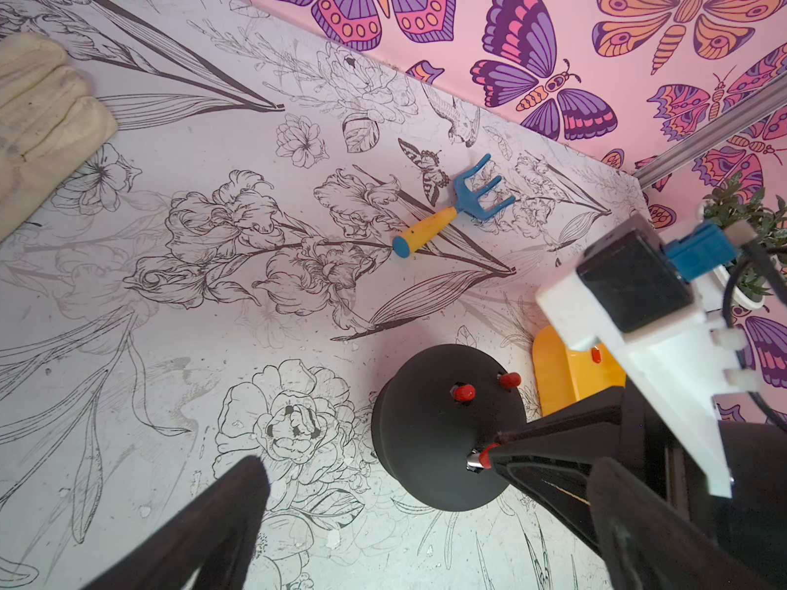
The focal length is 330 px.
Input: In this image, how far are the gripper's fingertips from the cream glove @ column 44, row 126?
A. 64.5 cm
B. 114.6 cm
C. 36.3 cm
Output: C. 36.3 cm
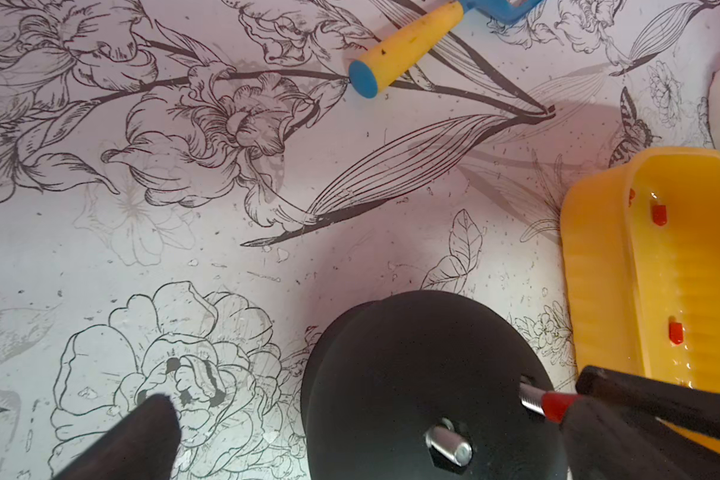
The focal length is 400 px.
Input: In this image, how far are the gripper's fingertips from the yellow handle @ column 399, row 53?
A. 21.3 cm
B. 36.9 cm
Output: A. 21.3 cm
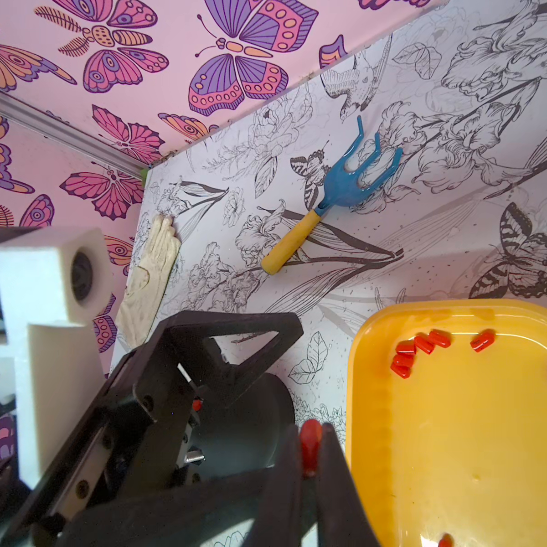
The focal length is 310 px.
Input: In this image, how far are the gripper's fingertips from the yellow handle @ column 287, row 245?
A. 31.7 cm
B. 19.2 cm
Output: A. 31.7 cm
